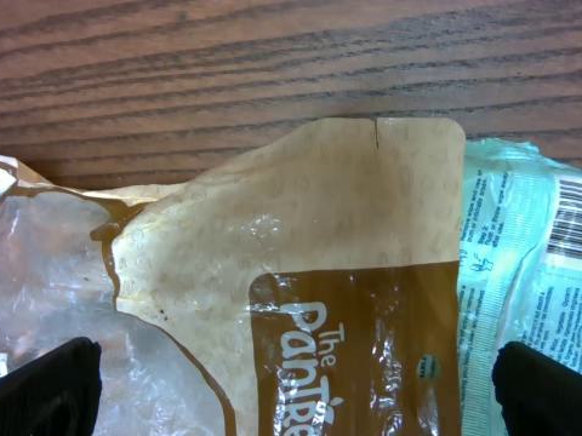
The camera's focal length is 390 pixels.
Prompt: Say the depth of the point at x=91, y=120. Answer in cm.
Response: 17.0 cm

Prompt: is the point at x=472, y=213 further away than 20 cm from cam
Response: nope

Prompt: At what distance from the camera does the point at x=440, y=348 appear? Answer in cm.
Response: 12.2 cm

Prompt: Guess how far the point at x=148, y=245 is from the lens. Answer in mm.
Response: 121 mm

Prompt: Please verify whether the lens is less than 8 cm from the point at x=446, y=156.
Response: nope

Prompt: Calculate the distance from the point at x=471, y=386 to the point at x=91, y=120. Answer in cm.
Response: 17.9 cm

